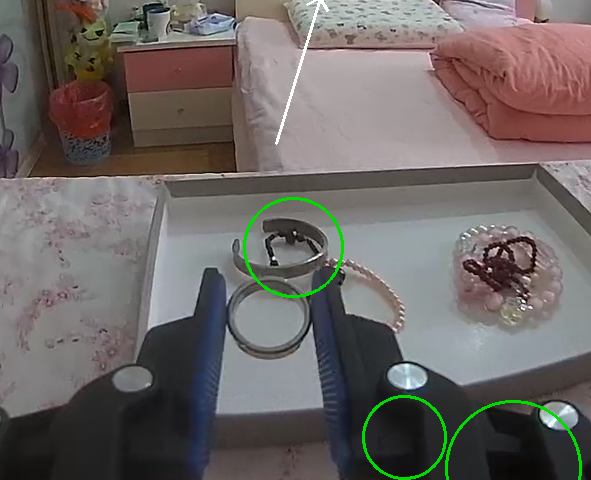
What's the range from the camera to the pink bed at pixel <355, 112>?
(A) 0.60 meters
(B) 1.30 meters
(B)
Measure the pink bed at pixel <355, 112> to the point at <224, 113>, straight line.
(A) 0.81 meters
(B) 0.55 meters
(A)
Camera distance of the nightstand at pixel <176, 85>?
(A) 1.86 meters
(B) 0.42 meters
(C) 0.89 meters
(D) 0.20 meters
(A)
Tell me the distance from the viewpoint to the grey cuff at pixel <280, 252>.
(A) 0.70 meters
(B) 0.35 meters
(B)
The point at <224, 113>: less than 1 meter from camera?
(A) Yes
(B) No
(B)
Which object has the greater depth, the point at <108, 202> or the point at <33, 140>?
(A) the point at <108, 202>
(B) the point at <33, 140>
(B)
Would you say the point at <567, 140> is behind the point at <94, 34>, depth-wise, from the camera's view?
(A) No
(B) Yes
(A)
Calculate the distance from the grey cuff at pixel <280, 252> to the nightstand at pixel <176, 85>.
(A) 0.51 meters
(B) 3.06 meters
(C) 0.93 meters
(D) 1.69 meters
(D)
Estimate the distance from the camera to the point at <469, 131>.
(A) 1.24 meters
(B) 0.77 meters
(A)
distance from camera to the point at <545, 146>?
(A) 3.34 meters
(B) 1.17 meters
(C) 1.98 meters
(B)
